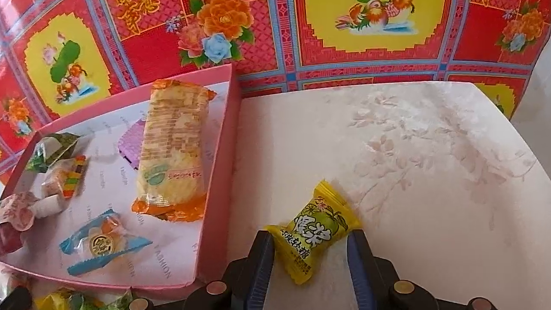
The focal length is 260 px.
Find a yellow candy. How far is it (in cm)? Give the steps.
Pixel: (314, 234)
Endpoints: (279, 260), (348, 203)
Apparent size = sqrt((348 - 279)**2 + (260 - 203)**2) = 89 px
Actual size ~ 4.5 cm
Distance = focal length * actual size / apparent size = 260 * 4.5 / 89 = 13.1 cm
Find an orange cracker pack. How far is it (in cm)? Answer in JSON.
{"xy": [174, 156], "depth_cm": 13.5}
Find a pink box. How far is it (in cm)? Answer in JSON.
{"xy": [219, 182], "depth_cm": 13.2}
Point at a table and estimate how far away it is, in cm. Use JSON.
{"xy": [440, 182], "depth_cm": 14.2}
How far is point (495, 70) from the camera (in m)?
0.22
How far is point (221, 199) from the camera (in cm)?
13.2
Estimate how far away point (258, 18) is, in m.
0.17
